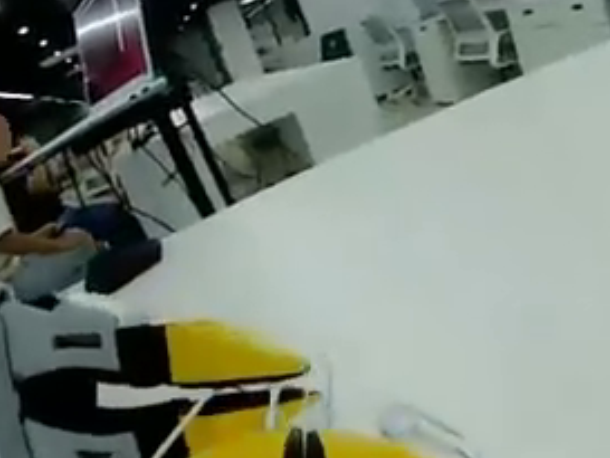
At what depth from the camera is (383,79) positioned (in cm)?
443.4

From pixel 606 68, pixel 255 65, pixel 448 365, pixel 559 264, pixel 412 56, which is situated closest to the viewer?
pixel 448 365

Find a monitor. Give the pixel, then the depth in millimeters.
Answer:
(110,27), 748 millimeters

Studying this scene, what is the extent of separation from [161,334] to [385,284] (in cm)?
16.9

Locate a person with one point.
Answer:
(5, 222)

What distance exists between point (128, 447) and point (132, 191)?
1848 millimetres

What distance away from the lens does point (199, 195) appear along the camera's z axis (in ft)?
3.24

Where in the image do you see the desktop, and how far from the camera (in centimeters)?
(575, 233), 26.4 centimeters

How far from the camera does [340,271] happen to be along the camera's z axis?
0.34 meters

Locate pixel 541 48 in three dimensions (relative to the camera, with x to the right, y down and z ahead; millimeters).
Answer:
(1418, -1083, 2409)

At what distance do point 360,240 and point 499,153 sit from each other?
0.18 metres

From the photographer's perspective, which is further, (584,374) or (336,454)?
(584,374)

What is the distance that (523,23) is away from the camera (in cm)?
248.2

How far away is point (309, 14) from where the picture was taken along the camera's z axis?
185.51 inches

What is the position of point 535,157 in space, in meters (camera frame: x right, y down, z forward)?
(0.210, -0.065, 0.390)

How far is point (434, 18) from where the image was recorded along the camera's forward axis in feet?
10.95

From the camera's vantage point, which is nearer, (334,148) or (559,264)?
(559,264)

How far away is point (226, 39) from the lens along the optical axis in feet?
17.08

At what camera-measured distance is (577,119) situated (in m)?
0.43

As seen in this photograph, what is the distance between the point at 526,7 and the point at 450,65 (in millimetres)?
1036
